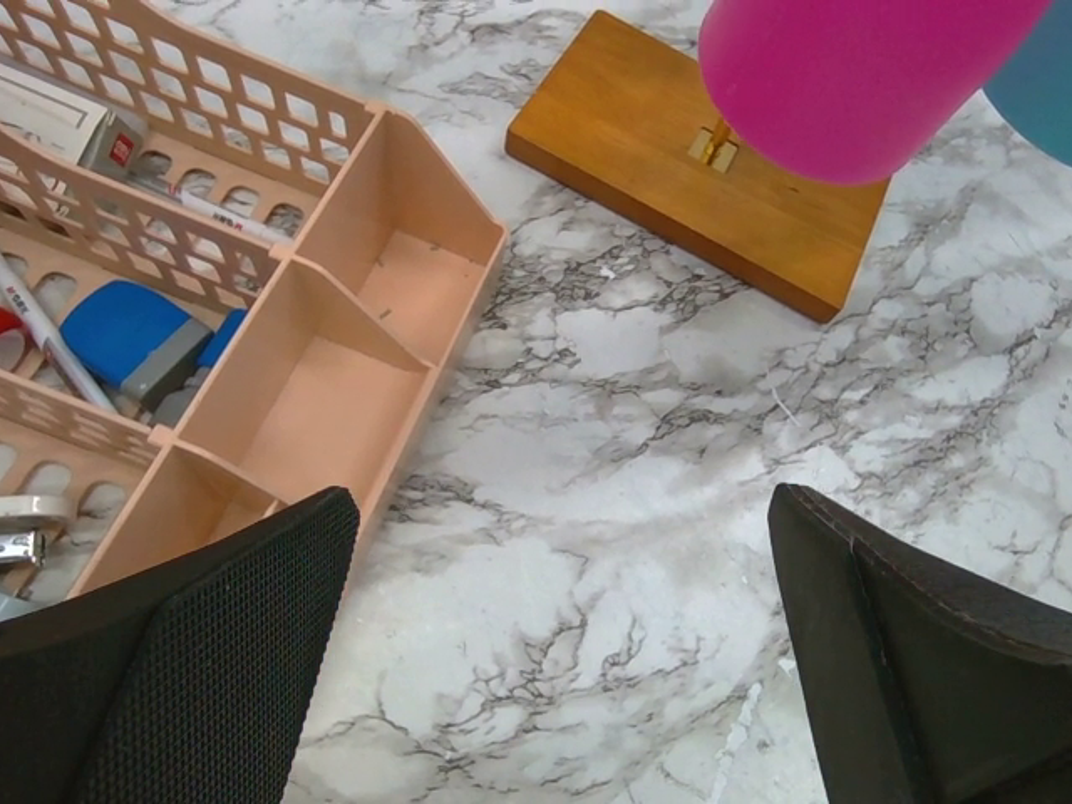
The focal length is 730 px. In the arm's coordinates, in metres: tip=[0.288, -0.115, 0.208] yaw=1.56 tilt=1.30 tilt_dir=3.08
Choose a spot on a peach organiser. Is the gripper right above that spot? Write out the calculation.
Peach organiser: pixel (315, 377)
Where the gripper would land: (487, 628)
Error right in the image ≈ -0.084 m
Error up in the image ≈ 0.101 m
Image right, in the arm's axes = (cos(yaw), sin(yaw)) = (cos(1.56), sin(1.56)) = (0.011, 1.000)
Image up, in the arm's axes = (-sin(yaw), cos(yaw)) = (-1.000, 0.011)
Move = error right × image right + error up × image up = -0.084 × (0.011, 1.000) + 0.101 × (-1.000, 0.011) = (-0.102, -0.083) m
Target = tip + move = (0.288, -0.115) + (-0.102, -0.083) = (0.186, -0.198) m
Distance to move = √((-0.102)² + (-0.083)²) = 0.132 m
Lined up (within 0.02 m)? 0.132 ≥ 0.02, so no
